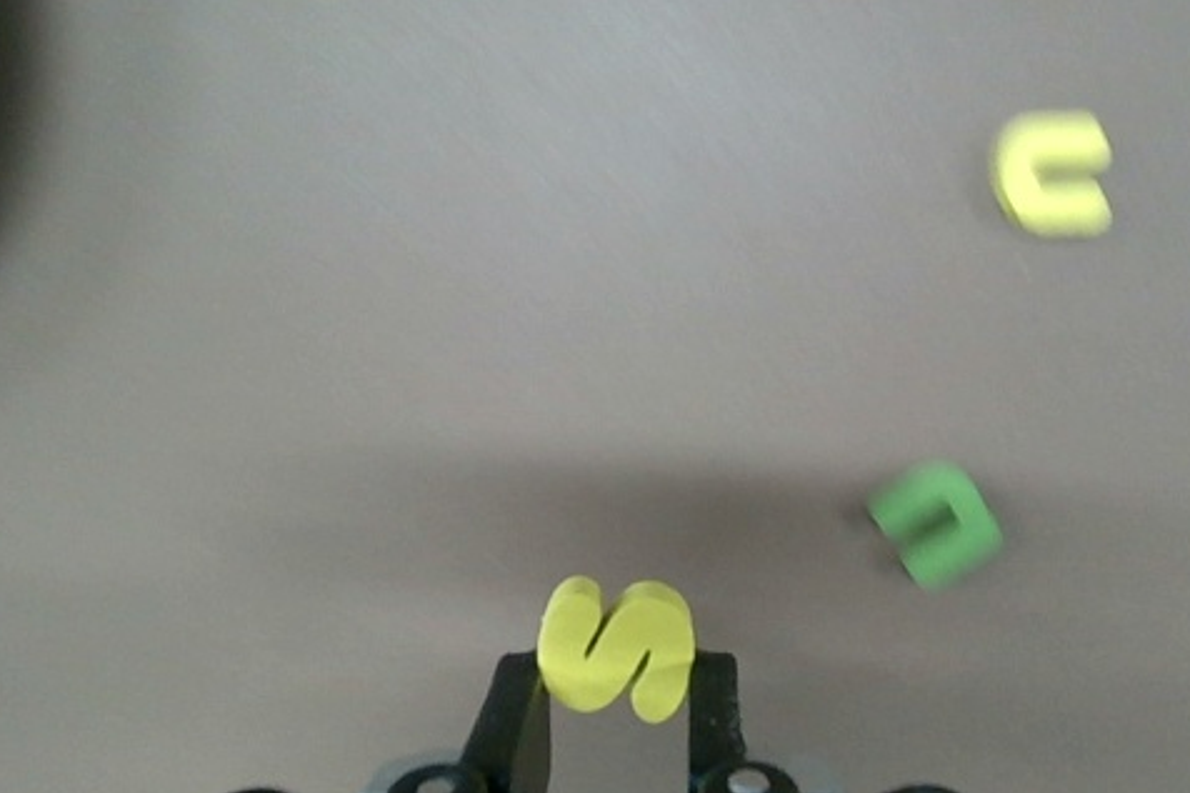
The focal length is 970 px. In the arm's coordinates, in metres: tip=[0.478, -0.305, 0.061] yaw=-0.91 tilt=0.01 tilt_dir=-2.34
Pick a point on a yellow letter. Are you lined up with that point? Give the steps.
Yellow letter: pixel (593, 651)
Going straight down, the gripper lands at: (632, 570)
Gap right in the picture ≈ -0.002 m
Gap up in the picture ≈ 0.015 m, ignoring height (the point only appears below the landing spot because of the viewpoint)
Picture right, in the arm's axes = (cos(yaw), sin(yaw)) = (cos(-0.91), sin(-0.91)) = (0.614, -0.790)
Picture up, in the arm's axes = (-sin(yaw), cos(yaw)) = (0.790, 0.614)
Move = gap right * picture right + gap up * picture up = -0.002 * (0.614, -0.790) + 0.015 * (0.790, 0.614) = (0.011, 0.011) m
Target = tip + move = (0.478, -0.305) + (0.011, 0.011) = (0.489, -0.294) m
Distance to move = sqrt(0.011^2 + 0.011^2) = 0.016 m
Lined up (within 0.02 m)? 0.016 < 0.02, so yes
